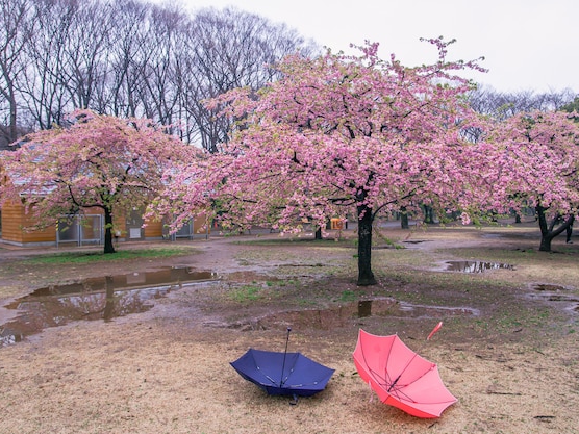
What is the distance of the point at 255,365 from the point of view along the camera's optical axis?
5.03 metres

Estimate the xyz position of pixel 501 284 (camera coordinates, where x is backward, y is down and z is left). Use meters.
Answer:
(-12.21, 1.84, -5.76)

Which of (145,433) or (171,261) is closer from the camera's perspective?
(145,433)

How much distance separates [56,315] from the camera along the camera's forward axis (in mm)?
9218

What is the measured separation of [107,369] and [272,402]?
2431mm

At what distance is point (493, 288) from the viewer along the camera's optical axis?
11.6 meters

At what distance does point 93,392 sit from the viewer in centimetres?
523

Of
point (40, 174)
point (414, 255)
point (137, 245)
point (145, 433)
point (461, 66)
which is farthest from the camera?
point (137, 245)

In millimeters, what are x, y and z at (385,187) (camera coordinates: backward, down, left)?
(-10130, -655, -2163)

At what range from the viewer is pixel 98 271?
50.5 feet

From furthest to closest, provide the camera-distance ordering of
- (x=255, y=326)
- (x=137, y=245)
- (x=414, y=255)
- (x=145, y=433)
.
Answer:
(x=137, y=245) → (x=414, y=255) → (x=255, y=326) → (x=145, y=433)

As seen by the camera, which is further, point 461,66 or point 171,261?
point 171,261

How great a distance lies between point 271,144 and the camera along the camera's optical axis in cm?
909

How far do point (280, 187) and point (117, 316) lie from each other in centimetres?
455

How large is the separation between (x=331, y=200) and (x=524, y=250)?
47.9 ft

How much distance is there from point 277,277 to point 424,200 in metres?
5.16

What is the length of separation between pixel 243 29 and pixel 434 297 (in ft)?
91.8

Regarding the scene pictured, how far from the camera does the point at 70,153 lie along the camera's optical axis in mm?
16884

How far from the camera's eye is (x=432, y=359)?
6269 mm

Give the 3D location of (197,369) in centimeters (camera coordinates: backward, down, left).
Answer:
(-592, 199, 120)

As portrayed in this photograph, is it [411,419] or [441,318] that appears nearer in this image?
[411,419]

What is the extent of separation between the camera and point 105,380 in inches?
221

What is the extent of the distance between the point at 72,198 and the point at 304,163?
12.2 meters
